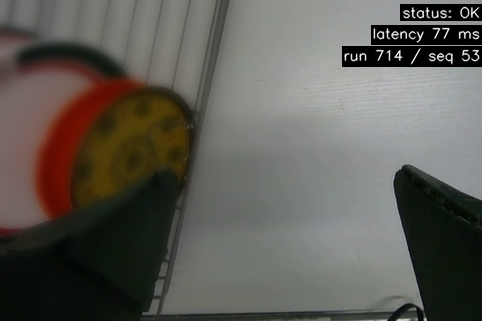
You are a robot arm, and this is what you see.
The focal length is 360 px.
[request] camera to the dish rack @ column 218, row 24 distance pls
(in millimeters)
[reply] Roughly 398 mm
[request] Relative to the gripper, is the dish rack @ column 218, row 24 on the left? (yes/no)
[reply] Yes
